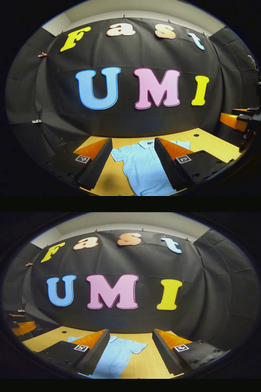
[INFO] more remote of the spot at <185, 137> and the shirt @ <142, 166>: the spot at <185, 137>
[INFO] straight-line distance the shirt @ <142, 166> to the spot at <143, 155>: 0.13 m
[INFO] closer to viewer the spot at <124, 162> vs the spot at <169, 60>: the spot at <124, 162>
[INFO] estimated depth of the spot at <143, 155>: 0.46 m
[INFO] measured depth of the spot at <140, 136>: 0.69 m
